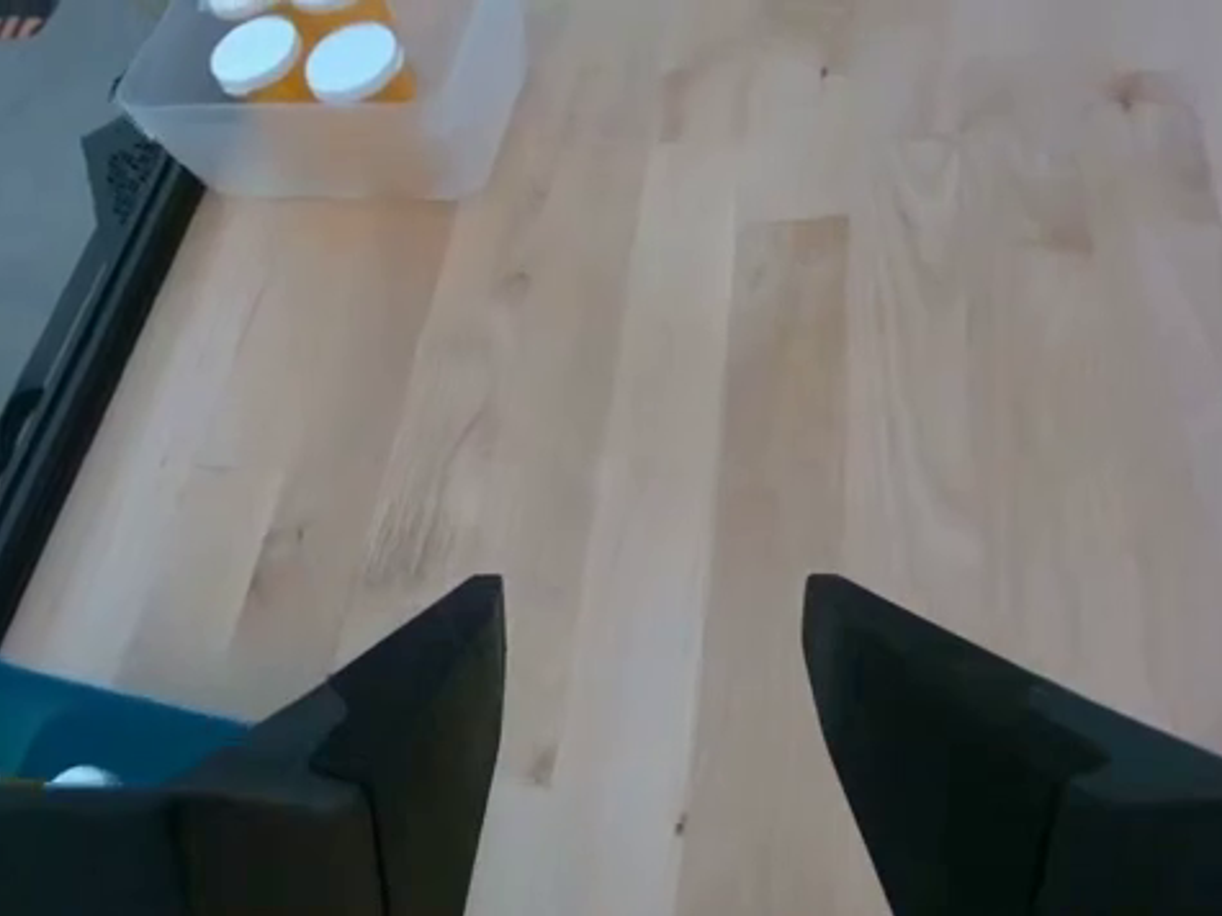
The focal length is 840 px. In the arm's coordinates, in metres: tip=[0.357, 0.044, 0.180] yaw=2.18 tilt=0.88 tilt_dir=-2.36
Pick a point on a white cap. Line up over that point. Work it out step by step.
White cap: pixel (258, 50)
Where the gripper would land: (733, 810)
Offset right in the picture ≈ -0.190 m
Offset up in the picture ≈ 0.331 m
Picture right, in the arm's axes = (cos(yaw), sin(yaw)) = (cos(2.18), sin(2.18)) = (-0.572, 0.820)
Picture up, in the arm's axes = (-sin(yaw), cos(yaw)) = (-0.820, -0.572)
Move = offset right · picture right + offset up · picture up = -0.190 · (-0.572, 0.820) + 0.331 · (-0.820, -0.572) = (-0.163, -0.345) m
Target = tip + move = (0.357, 0.044) + (-0.163, -0.345) = (0.194, -0.301) m
Distance to move = √((-0.163)² + (-0.345)²) = 0.382 m
Already lined up (within 0.02 m)? 0.382 ≥ 0.02, so no
